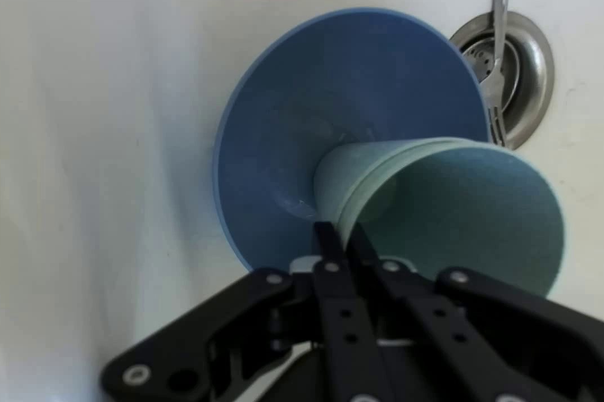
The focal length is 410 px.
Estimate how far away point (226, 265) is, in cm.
26.8
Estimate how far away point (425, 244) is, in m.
0.228
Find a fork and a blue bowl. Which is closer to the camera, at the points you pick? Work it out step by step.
Fork: at (492, 83), depth ≈ 33.0 cm
Blue bowl: at (362, 78), depth ≈ 27.2 cm
Compare the depths: 27.2 < 33.0
Closer: blue bowl
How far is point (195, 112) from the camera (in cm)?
24.8
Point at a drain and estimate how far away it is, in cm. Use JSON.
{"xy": [527, 69], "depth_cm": 33.3}
